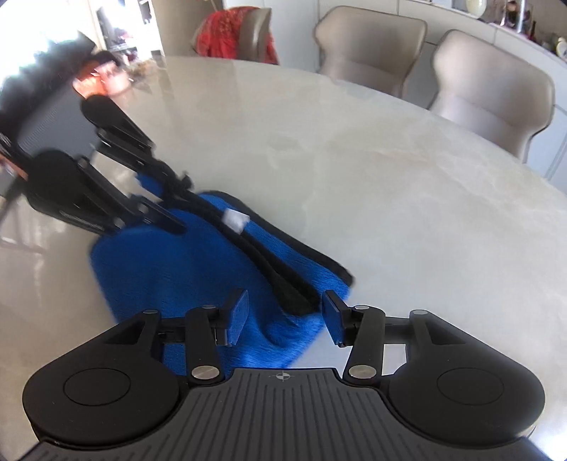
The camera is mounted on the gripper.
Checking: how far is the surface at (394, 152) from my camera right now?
31 centimetres.
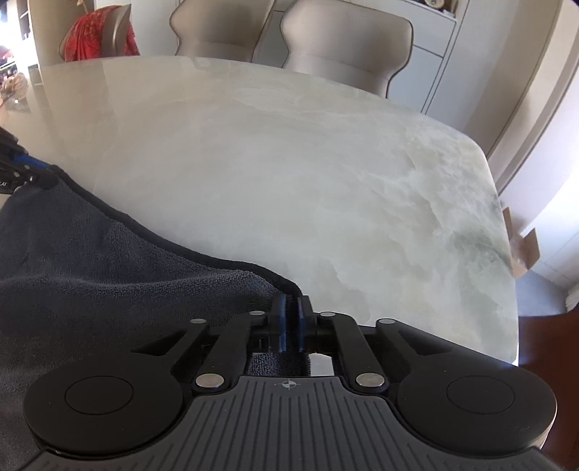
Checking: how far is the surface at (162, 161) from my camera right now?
25 centimetres.
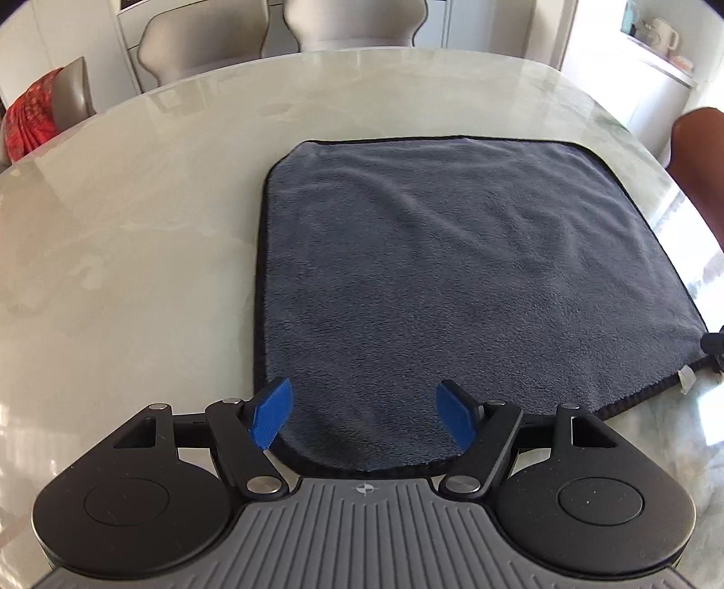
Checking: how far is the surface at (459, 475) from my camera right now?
6 centimetres.
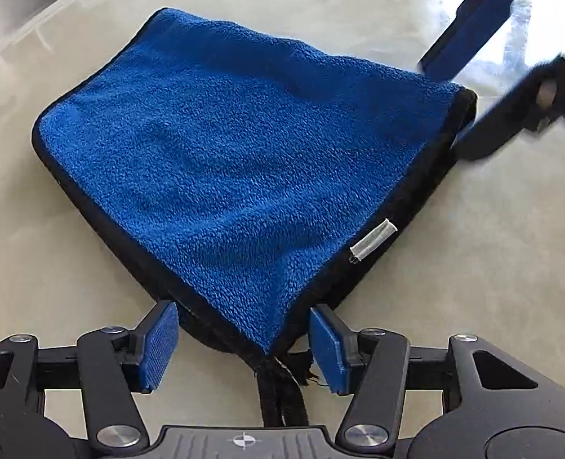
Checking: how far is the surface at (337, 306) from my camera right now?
19 centimetres.
